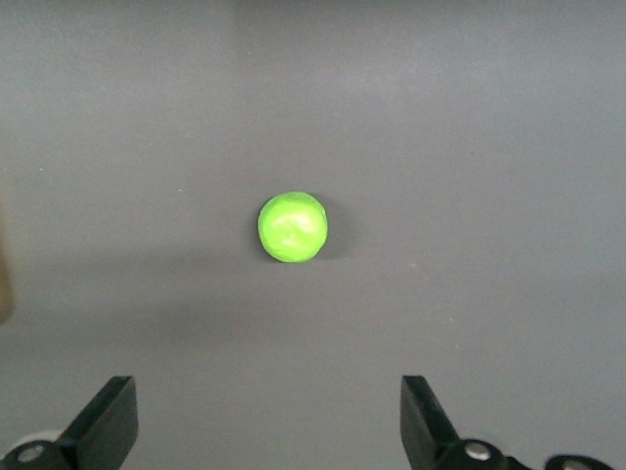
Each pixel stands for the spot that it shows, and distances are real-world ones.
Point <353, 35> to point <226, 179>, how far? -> roughly 21.4cm
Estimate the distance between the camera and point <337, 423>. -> roughly 61.9cm
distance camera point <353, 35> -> roughly 50.5cm
